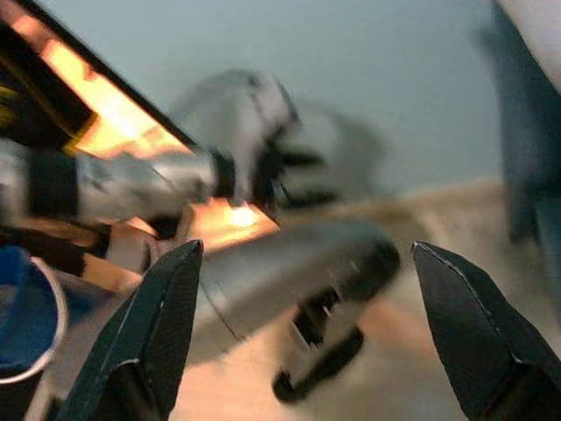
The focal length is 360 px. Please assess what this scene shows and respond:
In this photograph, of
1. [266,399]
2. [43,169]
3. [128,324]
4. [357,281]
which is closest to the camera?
[128,324]

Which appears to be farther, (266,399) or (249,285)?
(266,399)

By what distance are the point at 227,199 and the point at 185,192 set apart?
44 mm

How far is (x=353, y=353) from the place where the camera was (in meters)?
0.660

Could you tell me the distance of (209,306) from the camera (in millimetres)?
305

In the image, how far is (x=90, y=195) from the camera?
306 millimetres

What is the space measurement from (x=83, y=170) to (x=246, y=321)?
0.641ft

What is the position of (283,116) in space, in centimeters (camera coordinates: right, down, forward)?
(0.2, -8.6, 33.8)

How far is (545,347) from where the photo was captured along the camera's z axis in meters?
0.069

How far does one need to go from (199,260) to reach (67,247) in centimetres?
95.8

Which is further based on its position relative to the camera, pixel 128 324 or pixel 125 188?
pixel 125 188

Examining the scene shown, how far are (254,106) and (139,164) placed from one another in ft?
0.400

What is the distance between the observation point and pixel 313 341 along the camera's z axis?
0.442m

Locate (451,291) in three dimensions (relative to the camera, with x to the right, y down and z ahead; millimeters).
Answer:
(43, 22, 90)

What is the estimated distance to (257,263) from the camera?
33.3 cm

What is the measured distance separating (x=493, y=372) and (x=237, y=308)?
26.2 centimetres

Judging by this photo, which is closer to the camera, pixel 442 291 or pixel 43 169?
pixel 442 291

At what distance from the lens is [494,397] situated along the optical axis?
0.071 m

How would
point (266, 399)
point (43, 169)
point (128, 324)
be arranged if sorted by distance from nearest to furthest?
point (128, 324) < point (43, 169) < point (266, 399)

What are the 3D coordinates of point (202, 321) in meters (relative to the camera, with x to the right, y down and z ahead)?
(-0.067, 0.097, 0.300)

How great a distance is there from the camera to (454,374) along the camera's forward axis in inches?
3.30

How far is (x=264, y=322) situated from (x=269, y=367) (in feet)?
1.731

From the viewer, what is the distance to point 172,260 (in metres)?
0.093
